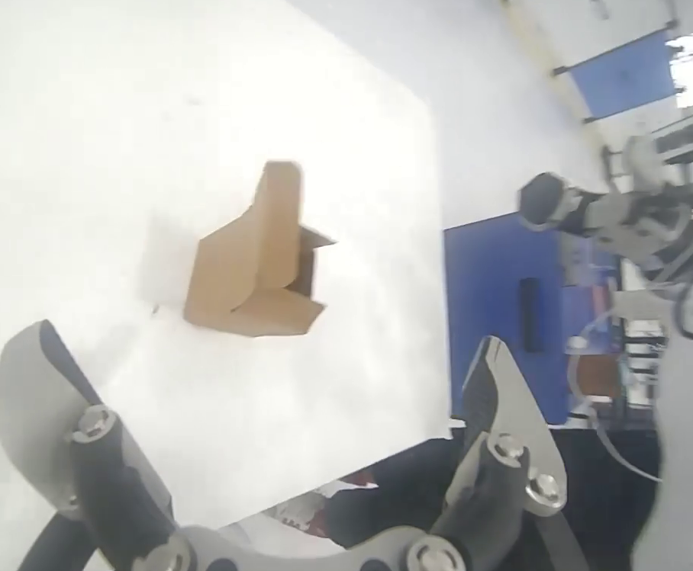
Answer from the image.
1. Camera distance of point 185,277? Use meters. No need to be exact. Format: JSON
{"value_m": 0.3}
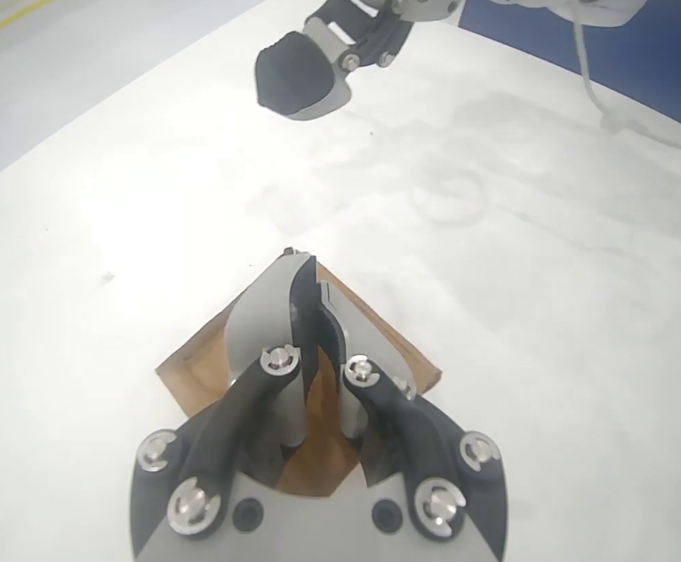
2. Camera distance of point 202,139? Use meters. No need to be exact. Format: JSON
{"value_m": 0.3}
